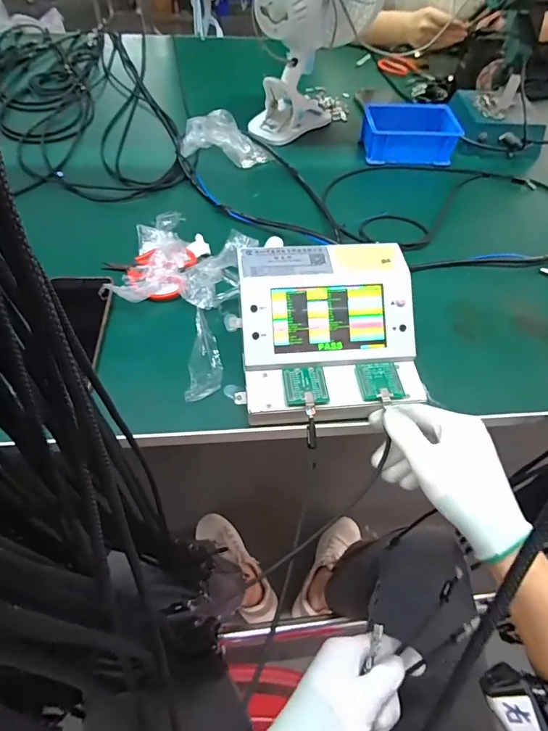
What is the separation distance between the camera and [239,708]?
1.593 feet

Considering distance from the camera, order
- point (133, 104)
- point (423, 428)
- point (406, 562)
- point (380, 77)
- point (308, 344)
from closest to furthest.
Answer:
point (423, 428) < point (308, 344) < point (406, 562) < point (133, 104) < point (380, 77)

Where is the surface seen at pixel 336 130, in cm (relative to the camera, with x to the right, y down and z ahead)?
(11.1, -41.7, 76.5)

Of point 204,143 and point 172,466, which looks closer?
point 204,143

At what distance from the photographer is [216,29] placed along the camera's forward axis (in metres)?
1.503

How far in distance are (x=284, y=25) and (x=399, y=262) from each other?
0.419 m

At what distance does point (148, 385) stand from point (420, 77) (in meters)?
0.850

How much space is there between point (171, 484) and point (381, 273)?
0.792 meters

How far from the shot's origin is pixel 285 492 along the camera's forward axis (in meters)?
1.174

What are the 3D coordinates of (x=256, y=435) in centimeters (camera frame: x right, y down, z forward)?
(-1.7, 6.7, 41.2)

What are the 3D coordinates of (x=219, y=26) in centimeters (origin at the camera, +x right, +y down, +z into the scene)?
(-18.8, -117.7, 149.5)

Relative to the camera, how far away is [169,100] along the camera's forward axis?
0.795 m

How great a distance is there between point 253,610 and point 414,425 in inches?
27.98

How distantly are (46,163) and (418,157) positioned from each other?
22.56 inches

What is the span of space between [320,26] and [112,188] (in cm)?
39.2

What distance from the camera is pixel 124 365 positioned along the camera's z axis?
0.426 metres

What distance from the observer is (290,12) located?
1.919 ft

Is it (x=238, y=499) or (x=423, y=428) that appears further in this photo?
(x=238, y=499)

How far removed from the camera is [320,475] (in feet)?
3.969

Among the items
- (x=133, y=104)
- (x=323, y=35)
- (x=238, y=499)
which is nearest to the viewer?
(x=323, y=35)

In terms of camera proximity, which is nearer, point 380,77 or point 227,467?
point 380,77

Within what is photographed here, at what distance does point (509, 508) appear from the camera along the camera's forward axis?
1.083 ft

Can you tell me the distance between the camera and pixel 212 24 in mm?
1492
